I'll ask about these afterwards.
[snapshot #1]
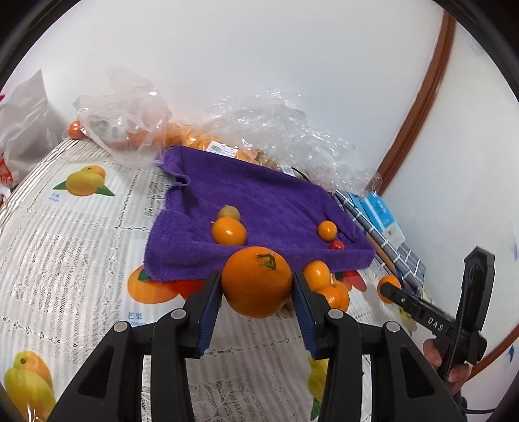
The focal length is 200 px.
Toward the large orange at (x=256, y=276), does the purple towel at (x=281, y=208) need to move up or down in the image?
down

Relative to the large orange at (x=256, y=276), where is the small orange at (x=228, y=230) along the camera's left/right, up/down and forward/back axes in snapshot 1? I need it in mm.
left 28 millimetres, up 21 millimetres, forward 92 millimetres

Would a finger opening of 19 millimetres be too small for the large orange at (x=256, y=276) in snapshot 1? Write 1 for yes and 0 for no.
1

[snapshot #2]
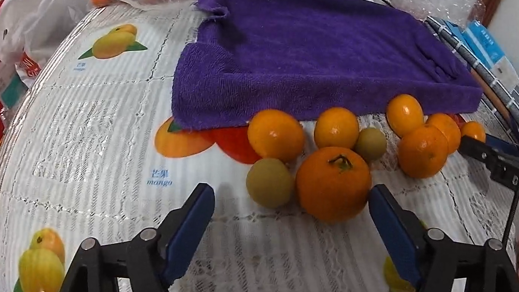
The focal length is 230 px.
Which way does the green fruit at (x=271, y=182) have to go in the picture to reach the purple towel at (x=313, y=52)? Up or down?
up

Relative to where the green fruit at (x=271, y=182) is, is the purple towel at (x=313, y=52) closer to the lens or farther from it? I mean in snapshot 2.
farther

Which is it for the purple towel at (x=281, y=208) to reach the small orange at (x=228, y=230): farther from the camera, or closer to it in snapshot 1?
closer

